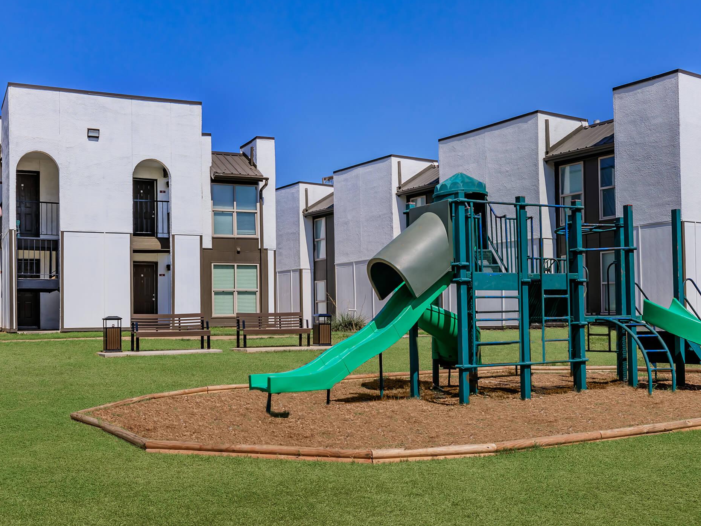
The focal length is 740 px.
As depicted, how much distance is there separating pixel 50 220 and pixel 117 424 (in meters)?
21.2

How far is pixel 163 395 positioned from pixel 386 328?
11.4ft

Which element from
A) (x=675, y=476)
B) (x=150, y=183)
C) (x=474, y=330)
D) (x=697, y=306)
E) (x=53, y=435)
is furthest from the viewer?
(x=150, y=183)

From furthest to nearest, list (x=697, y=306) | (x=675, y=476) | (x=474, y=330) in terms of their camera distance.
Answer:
1. (x=697, y=306)
2. (x=474, y=330)
3. (x=675, y=476)

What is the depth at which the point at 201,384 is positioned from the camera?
12.2 m

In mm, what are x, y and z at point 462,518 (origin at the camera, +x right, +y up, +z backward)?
(752, -1712, -4993)

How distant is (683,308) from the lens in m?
11.7

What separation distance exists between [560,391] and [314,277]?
108ft

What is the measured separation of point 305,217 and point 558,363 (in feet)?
101

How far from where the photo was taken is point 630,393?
1079cm

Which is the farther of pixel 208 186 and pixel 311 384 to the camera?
pixel 208 186

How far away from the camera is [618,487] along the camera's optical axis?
5.70m

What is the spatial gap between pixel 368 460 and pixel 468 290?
4.15m

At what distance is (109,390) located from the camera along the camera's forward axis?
445 inches

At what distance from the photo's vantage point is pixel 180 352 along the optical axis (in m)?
17.8

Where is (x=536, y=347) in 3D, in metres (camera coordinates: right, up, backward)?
(4.71, -2.13, -18.81)

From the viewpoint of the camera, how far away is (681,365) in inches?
452

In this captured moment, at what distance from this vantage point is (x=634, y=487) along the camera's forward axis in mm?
5683

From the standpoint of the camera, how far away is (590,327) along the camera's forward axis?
24.3 meters

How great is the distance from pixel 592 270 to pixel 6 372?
68.1 ft

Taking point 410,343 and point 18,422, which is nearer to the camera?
point 18,422

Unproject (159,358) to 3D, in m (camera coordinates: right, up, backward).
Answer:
(-4.24, -2.12, -16.33)

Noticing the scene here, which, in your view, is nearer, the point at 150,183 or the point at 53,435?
the point at 53,435
